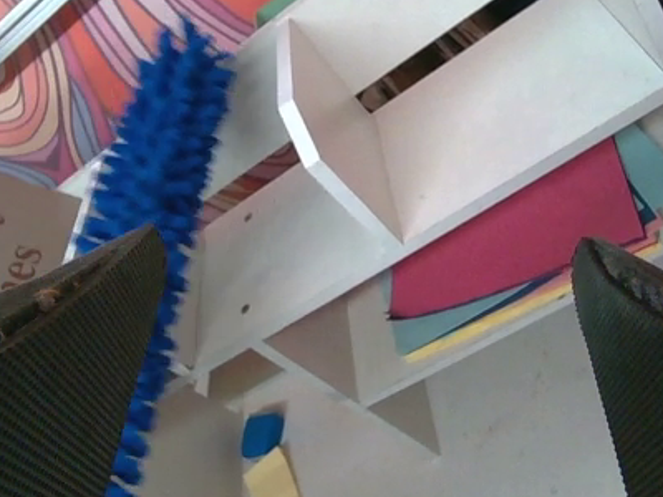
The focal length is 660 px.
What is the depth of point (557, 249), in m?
0.481
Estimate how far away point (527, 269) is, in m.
0.486
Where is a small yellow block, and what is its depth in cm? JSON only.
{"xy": [271, 482], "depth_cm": 68.1}
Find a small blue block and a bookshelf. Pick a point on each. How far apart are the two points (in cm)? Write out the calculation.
Small blue block: at (264, 429), depth: about 71.8 cm
Bookshelf: at (587, 63), depth: about 40.9 cm
Gap in the image plane: about 43.4 cm
Depth gap = 71.8 - 40.9 = 30.9 cm
Straight-line distance = sqrt(gap in the image plane^2 + depth gap^2) = sqrt(43.4^2 + 30.9^2) = 53.3 cm
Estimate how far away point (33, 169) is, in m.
0.836
